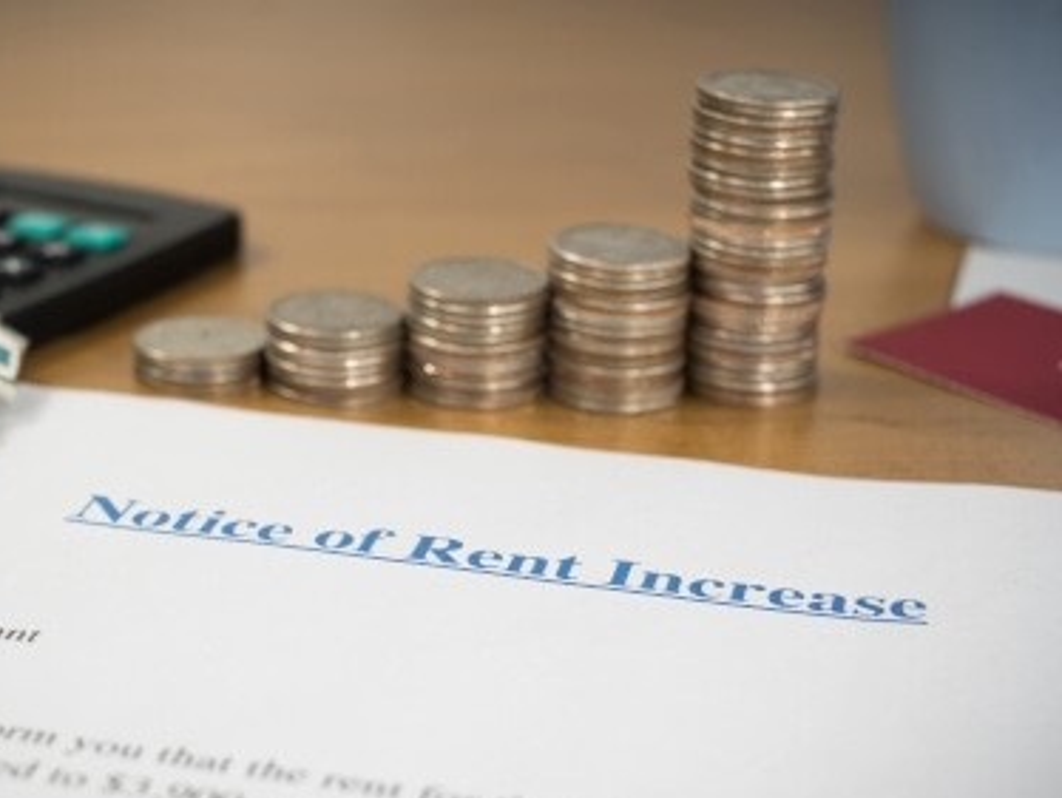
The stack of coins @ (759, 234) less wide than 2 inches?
Yes.
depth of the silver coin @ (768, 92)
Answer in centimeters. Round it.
47 centimeters, roughly.
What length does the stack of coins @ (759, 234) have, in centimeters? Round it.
I make the stack of coins @ (759, 234) about 6 centimeters.
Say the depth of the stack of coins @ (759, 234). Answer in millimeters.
About 476 millimeters.
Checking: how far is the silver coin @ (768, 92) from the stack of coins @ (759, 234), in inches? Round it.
About 1 inch, straight-line.
